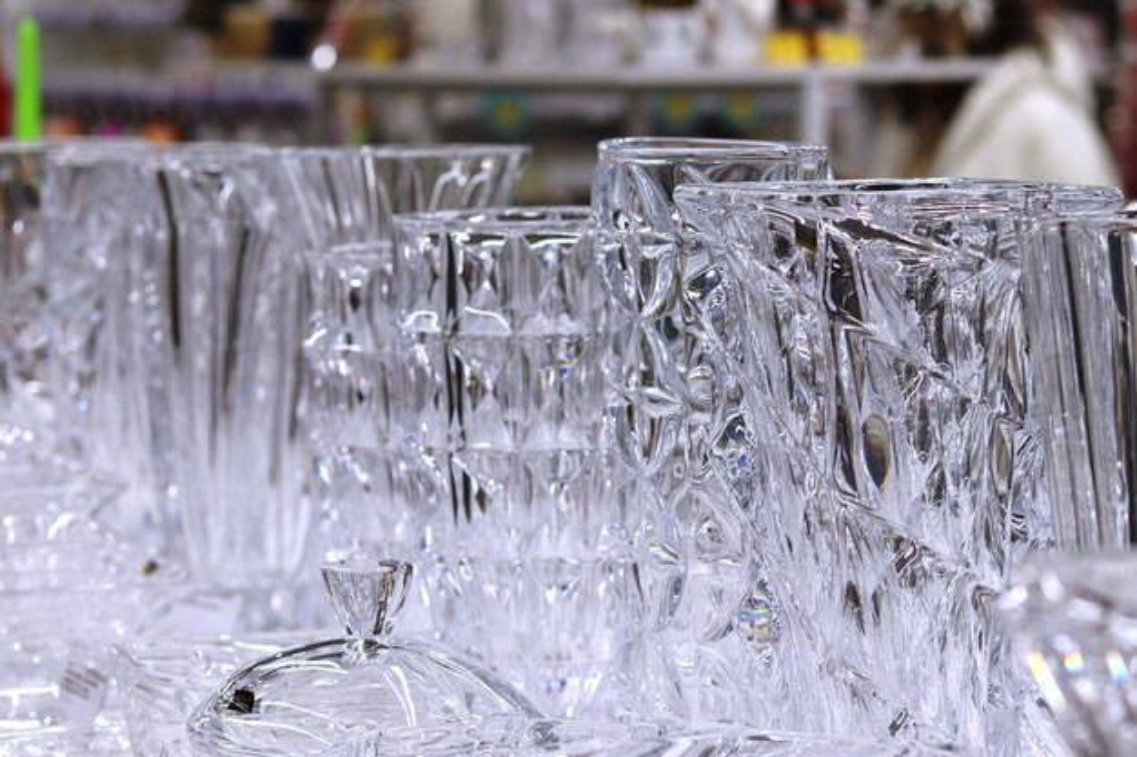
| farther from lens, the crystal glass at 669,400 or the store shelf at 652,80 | The store shelf |
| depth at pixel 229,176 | 1.74 meters |
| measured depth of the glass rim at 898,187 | 1.29 meters |
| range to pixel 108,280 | 1.85 meters |
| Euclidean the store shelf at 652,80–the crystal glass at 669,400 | 3.33 meters |
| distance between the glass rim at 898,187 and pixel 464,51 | 3.71 meters |
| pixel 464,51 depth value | 4.95 meters |
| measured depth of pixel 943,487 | 1.27 meters |
